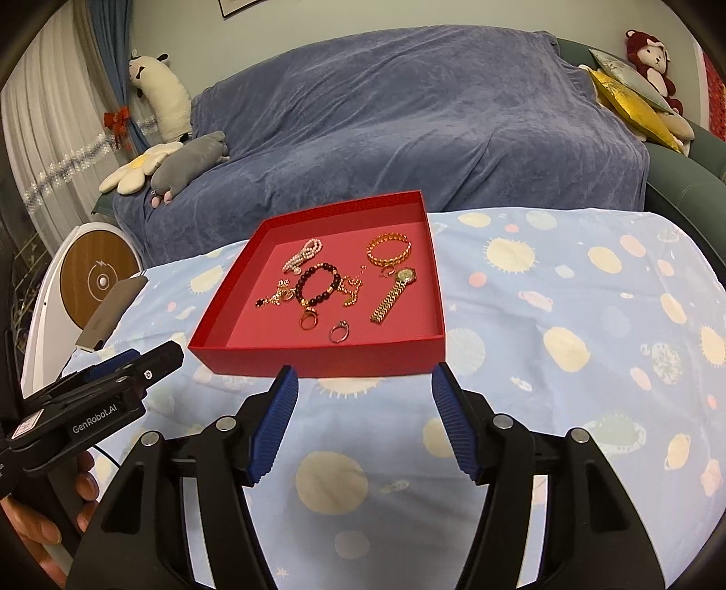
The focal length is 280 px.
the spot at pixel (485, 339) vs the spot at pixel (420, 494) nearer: the spot at pixel (420, 494)
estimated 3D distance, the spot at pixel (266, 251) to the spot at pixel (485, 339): 33 cm
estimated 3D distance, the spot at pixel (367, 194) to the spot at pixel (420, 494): 77 cm
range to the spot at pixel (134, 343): 33 cm
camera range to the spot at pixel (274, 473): 18 cm
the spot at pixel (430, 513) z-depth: 14 cm
